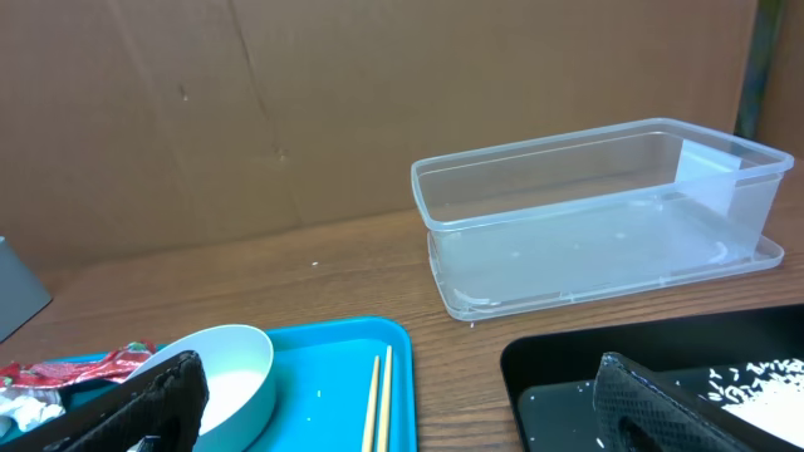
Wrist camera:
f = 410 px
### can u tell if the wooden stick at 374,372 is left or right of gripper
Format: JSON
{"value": "left"}

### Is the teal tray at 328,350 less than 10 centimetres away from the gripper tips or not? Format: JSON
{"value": false}

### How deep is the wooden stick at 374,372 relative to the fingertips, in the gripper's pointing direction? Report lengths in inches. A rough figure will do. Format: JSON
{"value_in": 7}

